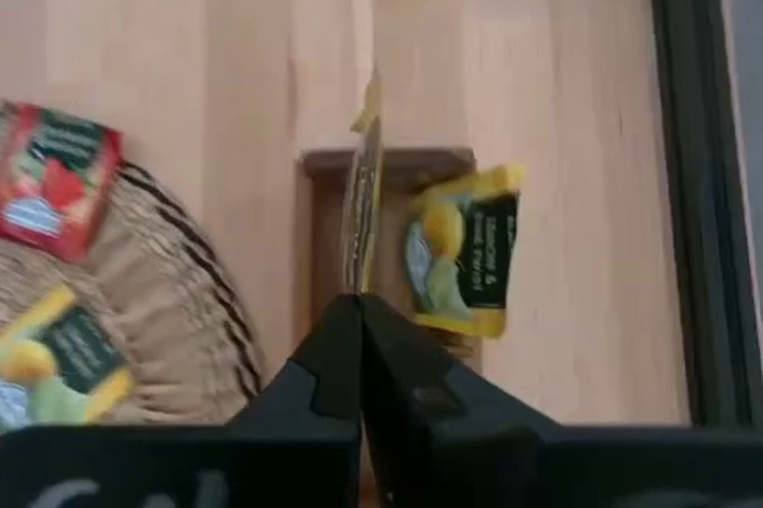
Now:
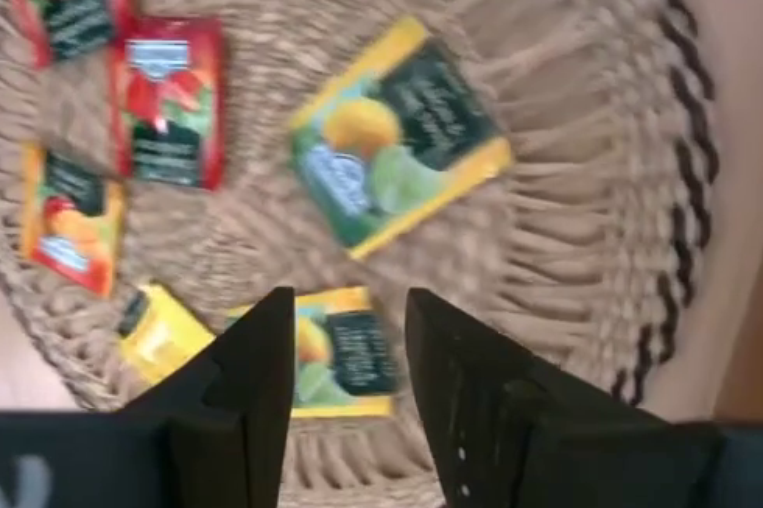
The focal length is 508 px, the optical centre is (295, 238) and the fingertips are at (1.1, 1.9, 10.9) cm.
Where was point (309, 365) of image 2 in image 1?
out of view
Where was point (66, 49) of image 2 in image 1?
out of view
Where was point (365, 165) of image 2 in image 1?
[28, 393]
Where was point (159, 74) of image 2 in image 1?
out of view
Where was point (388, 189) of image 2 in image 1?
[46, 411]
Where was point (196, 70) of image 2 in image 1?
out of view
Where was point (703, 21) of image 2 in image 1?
[236, 293]
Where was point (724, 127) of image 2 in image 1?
[259, 356]
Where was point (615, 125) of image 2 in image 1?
[197, 357]
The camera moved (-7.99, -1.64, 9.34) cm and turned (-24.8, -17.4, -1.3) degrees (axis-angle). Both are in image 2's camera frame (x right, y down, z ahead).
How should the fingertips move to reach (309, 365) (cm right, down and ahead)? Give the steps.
In image 1: out of view, so can't triangulate
Estimated depth ≈ 24.8 cm
Right of the camera = (x - centre x) · depth / focal length = (309 - 295) · 24.8 / 508 = 0.7 cm
Down from the camera = (y - centre y) · depth / focal length = (365 - 238) · 24.8 / 508 = 6.2 cm
From the fingertips = (right, down, depth) - fingertips = (0.7, 6.2, 24.8) - (1.1, 1.9, 10.9) = (-0.4, 4.3, 13.9) cm
Would the fingertips close on that exact spot? no
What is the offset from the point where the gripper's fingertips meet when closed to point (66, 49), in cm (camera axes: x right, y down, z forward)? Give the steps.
In image 1: out of view, so can't triangulate
Estimated depth ≈ 24.8 cm
Right of the camera = (x - centre x) · depth / focal length = (66 - 295) · 24.8 / 508 = -11.2 cm
Down from the camera = (y - centre y) · depth / focal length = (49 - 238) · 24.8 / 508 = -9.2 cm
From the fingertips = (right, down, depth) - fingertips = (-11.2, -9.2, 24.8) - (1.1, 1.9, 10.9) = (-12.3, -11.1, 13.9) cm
Would the fingertips close on that exact spot? no
